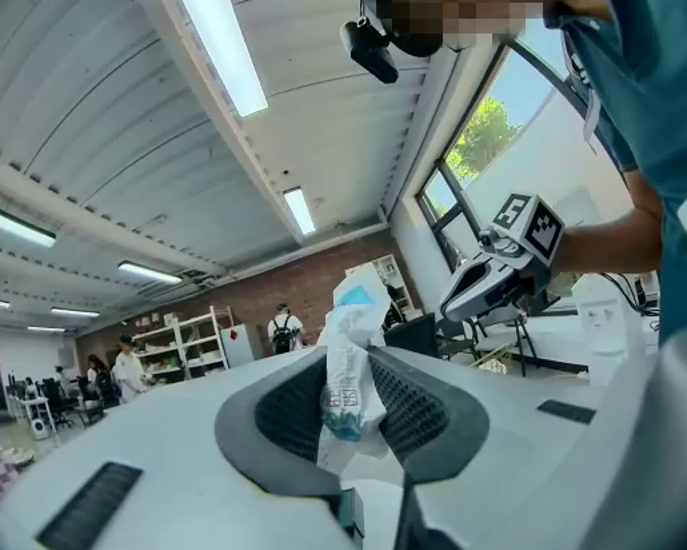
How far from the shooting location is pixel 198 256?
2435mm

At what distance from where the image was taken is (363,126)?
1.31m

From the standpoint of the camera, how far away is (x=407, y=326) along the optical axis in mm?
1218

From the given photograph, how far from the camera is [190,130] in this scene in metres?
0.84

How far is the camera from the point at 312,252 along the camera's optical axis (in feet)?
9.92

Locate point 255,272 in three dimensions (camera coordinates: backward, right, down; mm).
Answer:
(-2952, -1342, -14)

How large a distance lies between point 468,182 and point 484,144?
1.329ft

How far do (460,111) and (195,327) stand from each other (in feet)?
13.97

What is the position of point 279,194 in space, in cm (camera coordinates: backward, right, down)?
(-182.4, -63.1, -78.1)

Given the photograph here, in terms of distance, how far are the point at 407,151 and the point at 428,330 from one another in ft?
5.29

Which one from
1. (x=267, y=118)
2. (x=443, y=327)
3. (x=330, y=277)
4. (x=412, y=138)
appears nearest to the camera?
(x=267, y=118)

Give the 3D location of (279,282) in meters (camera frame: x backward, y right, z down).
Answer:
(-3.054, -0.986, 0.123)

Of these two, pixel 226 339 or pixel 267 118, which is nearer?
pixel 267 118

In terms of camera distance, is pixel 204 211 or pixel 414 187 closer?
pixel 204 211

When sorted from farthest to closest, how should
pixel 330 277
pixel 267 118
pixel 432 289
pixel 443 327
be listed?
pixel 330 277
pixel 432 289
pixel 443 327
pixel 267 118

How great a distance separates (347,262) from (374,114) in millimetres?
2165

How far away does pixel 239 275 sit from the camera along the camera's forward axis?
111.44 inches

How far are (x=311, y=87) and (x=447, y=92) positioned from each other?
934mm

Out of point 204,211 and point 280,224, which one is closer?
point 204,211

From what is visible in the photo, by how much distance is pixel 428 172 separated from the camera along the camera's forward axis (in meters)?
1.95

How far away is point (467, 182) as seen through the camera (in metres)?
1.58

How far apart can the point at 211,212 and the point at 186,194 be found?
37.3 centimetres

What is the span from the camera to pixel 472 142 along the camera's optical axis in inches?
50.93
